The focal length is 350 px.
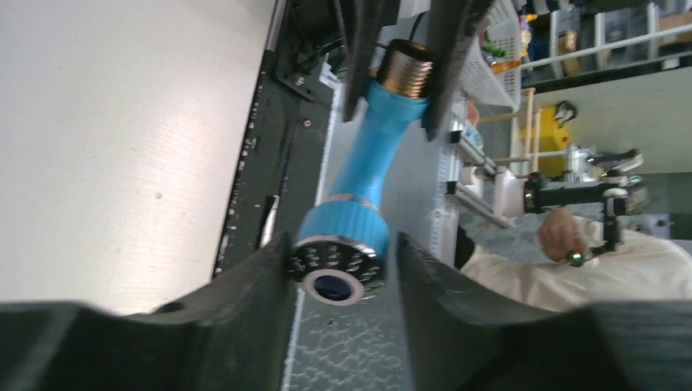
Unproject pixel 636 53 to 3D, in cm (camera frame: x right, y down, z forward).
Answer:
(283.3, -141.2, 341.5)

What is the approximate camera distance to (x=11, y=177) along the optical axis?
246mm

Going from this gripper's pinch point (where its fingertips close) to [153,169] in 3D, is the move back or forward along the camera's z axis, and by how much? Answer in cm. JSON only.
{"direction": "forward", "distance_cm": 16.9}

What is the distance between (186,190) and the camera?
1.119ft

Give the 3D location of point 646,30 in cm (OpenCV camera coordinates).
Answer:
(282.3, -157.4, 328.8)

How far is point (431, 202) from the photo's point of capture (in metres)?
0.727

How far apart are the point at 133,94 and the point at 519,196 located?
942mm

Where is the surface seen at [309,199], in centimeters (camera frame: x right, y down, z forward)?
(-5.0, 0.3, 46.1)

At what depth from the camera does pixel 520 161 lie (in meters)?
2.868

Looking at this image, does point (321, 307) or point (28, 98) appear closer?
point (28, 98)

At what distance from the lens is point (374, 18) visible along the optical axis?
0.116m

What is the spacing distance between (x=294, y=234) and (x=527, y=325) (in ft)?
1.340

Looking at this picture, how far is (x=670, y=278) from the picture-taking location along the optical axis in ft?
2.665

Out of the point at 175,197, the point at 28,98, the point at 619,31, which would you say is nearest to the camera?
the point at 28,98

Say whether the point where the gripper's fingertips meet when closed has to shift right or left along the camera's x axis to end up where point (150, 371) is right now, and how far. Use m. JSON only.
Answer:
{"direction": "left", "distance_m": 0.025}

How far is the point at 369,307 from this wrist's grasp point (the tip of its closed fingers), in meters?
0.442

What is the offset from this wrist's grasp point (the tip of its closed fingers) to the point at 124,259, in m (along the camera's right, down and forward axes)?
(-0.190, 0.036, 0.149)

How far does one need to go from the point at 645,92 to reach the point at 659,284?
3915mm

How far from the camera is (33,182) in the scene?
25.5cm

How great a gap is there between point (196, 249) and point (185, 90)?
0.518 feet

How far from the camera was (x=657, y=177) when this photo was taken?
4220 mm

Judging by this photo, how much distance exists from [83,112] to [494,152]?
12.083 feet

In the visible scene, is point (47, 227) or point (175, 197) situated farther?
point (175, 197)

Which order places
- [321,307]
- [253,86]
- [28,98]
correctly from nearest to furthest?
[28,98]
[253,86]
[321,307]

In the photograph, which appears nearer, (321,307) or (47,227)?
(47,227)

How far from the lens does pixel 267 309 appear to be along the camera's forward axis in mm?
98

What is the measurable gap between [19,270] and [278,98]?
0.291 m
